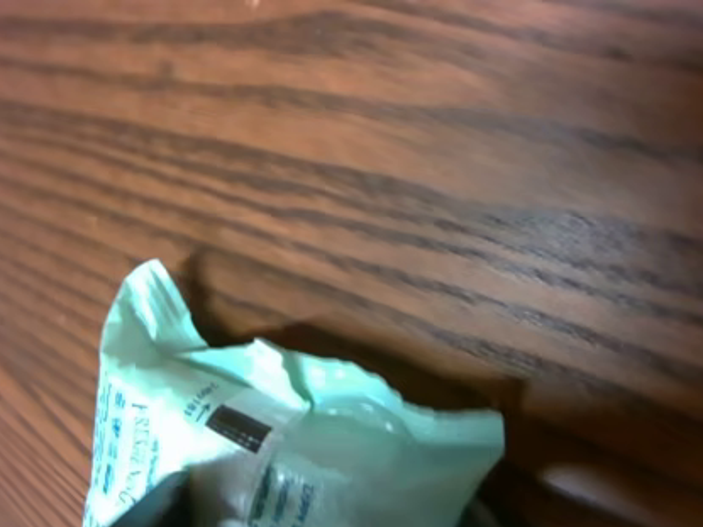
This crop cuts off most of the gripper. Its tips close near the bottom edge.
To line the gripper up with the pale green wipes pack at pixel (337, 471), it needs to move 0.003 m to the right.
